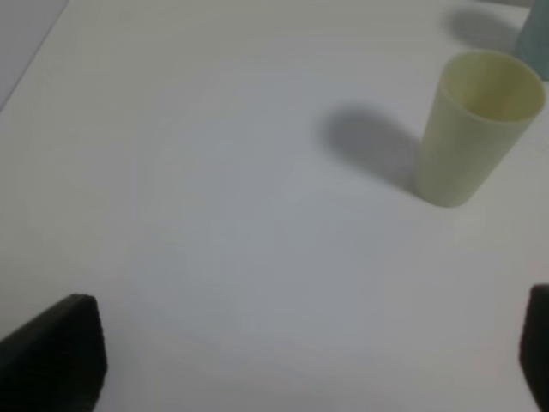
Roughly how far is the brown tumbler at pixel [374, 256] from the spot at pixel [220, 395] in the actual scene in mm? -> I'd need a view that shows the brown tumbler, and this one doesn't.
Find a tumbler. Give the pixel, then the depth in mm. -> [472, 138], 316mm
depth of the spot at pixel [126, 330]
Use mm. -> 312mm
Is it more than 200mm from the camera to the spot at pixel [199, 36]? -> yes
